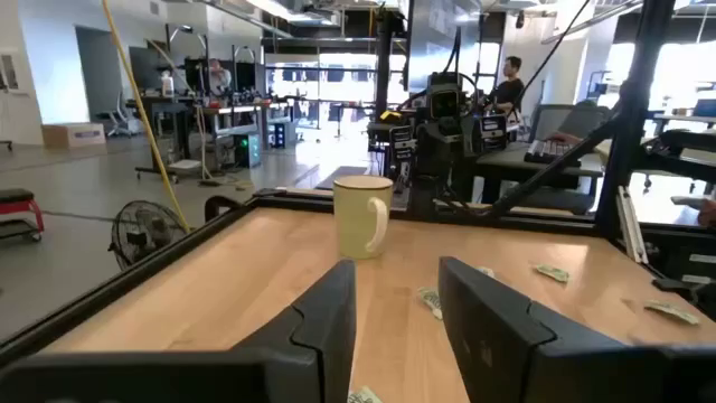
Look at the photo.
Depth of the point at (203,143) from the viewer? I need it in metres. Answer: 4.32 metres
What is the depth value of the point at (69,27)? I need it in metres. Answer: 4.81 metres
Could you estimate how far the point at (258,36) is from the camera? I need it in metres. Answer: 5.06 metres
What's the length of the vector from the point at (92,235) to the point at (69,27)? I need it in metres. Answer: 3.82 metres
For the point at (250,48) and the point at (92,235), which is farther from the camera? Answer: the point at (250,48)
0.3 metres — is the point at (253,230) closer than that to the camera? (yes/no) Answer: no
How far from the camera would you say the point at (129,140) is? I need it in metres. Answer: 5.28 metres
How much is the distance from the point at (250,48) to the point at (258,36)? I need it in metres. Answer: 0.26 metres
